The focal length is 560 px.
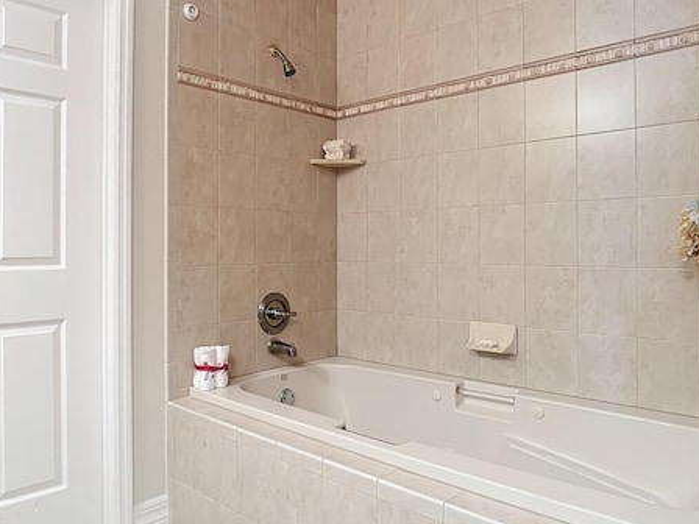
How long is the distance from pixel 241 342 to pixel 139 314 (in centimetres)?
50

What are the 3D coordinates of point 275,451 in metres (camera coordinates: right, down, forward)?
(-0.23, 0.58, 1.71)

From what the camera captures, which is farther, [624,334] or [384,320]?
[384,320]

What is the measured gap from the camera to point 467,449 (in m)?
2.32

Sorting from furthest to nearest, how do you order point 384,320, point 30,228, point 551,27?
1. point 384,320
2. point 551,27
3. point 30,228

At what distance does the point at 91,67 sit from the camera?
202 centimetres

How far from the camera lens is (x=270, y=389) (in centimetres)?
246

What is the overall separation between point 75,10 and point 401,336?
191cm

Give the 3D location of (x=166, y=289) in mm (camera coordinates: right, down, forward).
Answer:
(-723, 107, 2165)

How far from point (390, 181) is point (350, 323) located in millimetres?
754

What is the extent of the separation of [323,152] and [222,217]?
738mm

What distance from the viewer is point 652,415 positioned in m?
1.94

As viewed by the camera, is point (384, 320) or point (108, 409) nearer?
point (108, 409)

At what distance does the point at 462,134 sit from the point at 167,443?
177cm

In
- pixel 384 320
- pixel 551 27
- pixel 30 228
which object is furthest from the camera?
pixel 384 320

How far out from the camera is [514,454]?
2.16m

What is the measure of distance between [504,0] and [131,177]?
1.65 m

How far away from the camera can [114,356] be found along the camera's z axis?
2.01 metres

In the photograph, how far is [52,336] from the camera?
6.36 ft

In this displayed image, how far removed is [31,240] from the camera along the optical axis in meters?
1.88

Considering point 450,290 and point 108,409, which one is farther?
point 450,290

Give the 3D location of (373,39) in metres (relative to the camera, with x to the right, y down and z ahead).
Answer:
(0.12, -1.10, 2.79)

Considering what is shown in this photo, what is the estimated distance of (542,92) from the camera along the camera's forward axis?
2.23m
